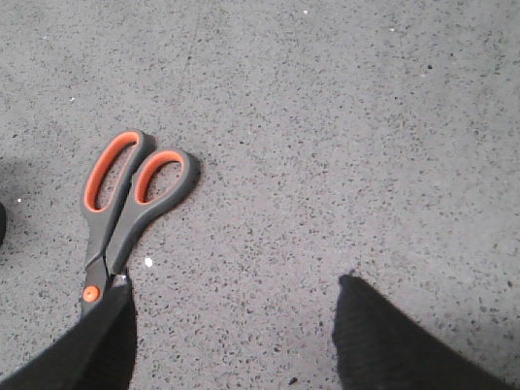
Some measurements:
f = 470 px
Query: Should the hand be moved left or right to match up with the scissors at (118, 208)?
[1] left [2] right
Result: 1
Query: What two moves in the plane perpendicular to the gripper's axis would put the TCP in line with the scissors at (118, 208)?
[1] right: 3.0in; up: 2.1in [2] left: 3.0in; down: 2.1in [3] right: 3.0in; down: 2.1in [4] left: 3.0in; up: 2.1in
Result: 2
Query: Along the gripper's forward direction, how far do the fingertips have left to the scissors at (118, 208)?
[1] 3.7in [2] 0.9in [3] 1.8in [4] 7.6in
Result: 4
